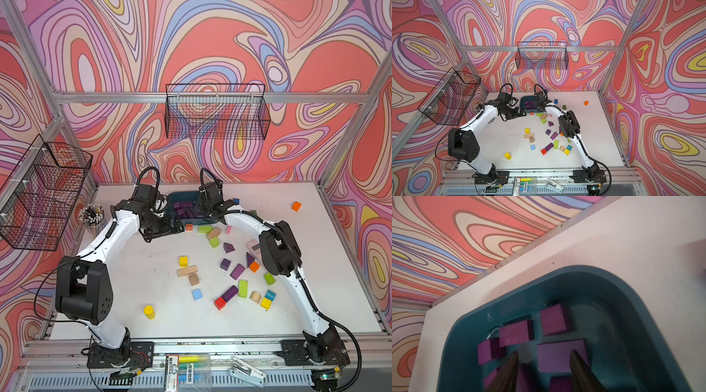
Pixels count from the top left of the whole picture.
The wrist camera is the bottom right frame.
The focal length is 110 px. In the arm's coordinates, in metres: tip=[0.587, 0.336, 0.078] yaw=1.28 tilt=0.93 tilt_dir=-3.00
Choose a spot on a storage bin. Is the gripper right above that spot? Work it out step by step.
Storage bin: at (629, 291)
Where the gripper would land: (562, 351)
Error right in the picture ≈ 0.067 m
Error up in the picture ≈ 0.040 m
Picture right, in the arm's axes = (cos(yaw), sin(yaw)) = (cos(1.28), sin(1.28)) = (0.287, 0.958)
Picture up, in the arm's axes = (-sin(yaw), cos(yaw)) = (-0.958, 0.287)
Move = error right × picture right + error up × picture up = 0.067 × (0.287, 0.958) + 0.040 × (-0.958, 0.287) = (-0.019, 0.076) m
Goal = tip + move = (0.587, 0.336) + (-0.019, 0.076) = (0.568, 0.412) m
Distance to move = √((-0.019)² + 0.076²) = 0.078 m
Lined up (within 0.02 m)? 0.078 ≥ 0.02, so no
